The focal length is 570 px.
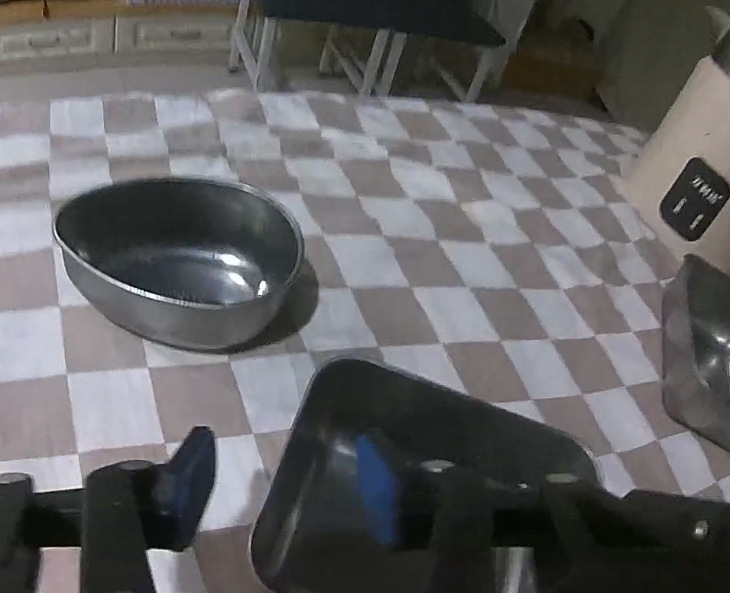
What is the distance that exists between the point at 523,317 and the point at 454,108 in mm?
241

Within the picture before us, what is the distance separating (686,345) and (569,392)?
0.09 m

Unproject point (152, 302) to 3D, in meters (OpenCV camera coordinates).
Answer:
(-0.089, 0.003, 0.228)

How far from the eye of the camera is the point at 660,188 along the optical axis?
0.47 meters

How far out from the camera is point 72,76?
1630mm

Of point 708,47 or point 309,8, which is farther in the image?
point 708,47

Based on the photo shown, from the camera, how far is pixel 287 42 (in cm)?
183.9

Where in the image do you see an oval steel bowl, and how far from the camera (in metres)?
(179, 260), 0.292 metres

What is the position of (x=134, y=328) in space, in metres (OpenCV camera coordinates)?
(-0.108, 0.015, 0.252)

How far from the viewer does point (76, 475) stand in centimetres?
20.8

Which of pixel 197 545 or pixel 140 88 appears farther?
pixel 140 88

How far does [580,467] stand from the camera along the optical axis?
233mm

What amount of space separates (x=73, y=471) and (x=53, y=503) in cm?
14.2

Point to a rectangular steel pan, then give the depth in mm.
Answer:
(450, 424), 241 mm

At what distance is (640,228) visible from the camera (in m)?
0.47

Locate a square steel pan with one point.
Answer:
(725,371)

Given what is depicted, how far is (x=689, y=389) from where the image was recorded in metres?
0.31

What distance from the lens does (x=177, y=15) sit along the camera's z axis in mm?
1673

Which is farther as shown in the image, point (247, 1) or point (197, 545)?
point (247, 1)

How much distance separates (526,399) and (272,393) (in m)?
0.14
